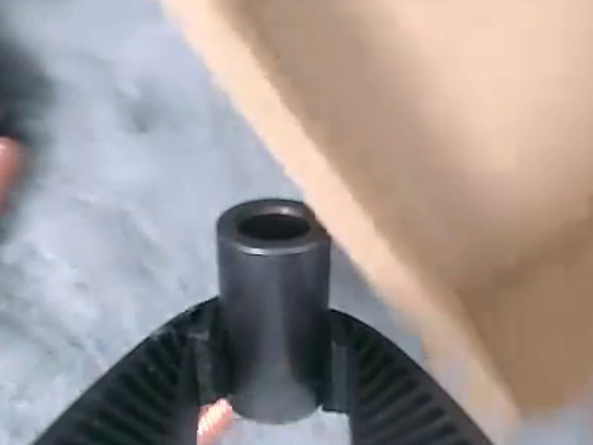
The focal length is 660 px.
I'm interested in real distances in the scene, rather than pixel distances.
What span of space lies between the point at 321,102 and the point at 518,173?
4.8 centimetres

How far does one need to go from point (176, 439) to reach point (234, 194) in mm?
60

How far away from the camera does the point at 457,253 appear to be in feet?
0.510

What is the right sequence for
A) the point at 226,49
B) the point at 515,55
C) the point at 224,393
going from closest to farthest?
the point at 226,49 < the point at 224,393 < the point at 515,55

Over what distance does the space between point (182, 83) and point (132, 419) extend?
6.9 centimetres

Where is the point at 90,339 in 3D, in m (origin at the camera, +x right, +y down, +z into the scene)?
(-0.047, 0.027, 0.154)

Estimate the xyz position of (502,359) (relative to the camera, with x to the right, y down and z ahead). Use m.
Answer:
(0.043, 0.028, 0.137)

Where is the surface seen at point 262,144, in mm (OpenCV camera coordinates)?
(-7, -17, 141)

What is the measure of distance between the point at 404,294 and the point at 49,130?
7.9 centimetres

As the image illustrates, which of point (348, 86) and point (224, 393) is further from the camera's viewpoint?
point (348, 86)

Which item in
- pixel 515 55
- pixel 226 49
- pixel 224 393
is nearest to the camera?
pixel 226 49

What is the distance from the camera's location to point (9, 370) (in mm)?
155

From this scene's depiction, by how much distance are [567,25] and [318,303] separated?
0.267 ft

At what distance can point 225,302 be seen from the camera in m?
0.116

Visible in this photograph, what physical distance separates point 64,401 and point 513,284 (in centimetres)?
10.9

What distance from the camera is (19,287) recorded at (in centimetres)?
14.8

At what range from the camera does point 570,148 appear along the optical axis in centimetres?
14.9

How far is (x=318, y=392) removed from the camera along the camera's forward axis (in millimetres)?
124

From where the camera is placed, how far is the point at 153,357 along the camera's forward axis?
11.1cm

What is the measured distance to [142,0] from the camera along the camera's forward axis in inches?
5.16

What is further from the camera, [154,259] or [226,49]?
[154,259]

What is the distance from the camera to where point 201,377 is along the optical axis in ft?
0.379

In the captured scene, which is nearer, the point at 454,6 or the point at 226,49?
the point at 226,49
